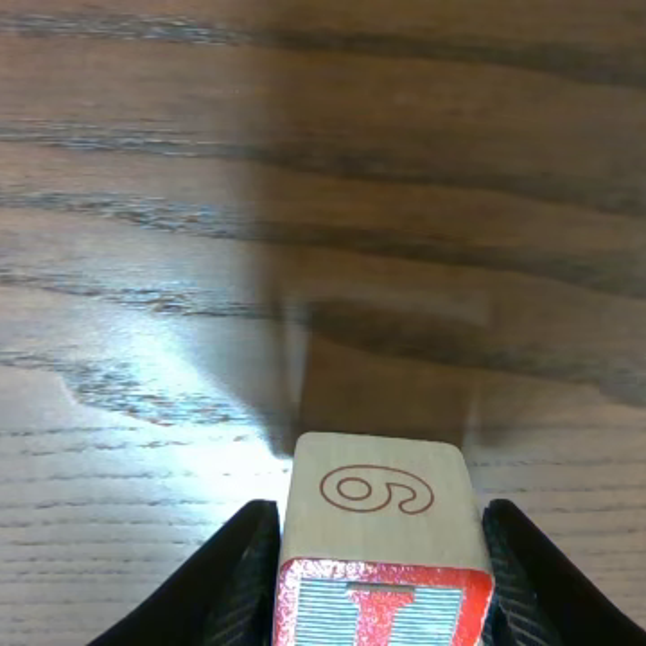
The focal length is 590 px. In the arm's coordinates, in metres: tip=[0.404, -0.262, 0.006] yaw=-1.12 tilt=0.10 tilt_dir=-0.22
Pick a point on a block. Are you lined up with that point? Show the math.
Block: pixel (383, 562)
Where the gripper would land: (369, 529)
Offset right in the image ≈ 0.001 m
Offset up in the image ≈ 0.009 m, ignoring height (the point only appears below the landing spot because of the viewpoint)
Image right, in the arm's axes = (cos(yaw), sin(yaw)) = (cos(-1.12), sin(-1.12)) = (0.436, -0.900)
Image up, in the arm's axes = (-sin(yaw), cos(yaw)) = (0.900, 0.436)
Move = offset right · image right + offset up · image up = 0.001 · (0.436, -0.900) + 0.009 · (0.900, 0.436) = (0.009, 0.003) m
Target = tip + move = (0.404, -0.262) + (0.009, 0.003) = (0.413, -0.259) m
Distance to move = √(0.009² + 0.003²) = 0.009 m
Lined up (within 0.02 m)? 0.009 < 0.02, so yes
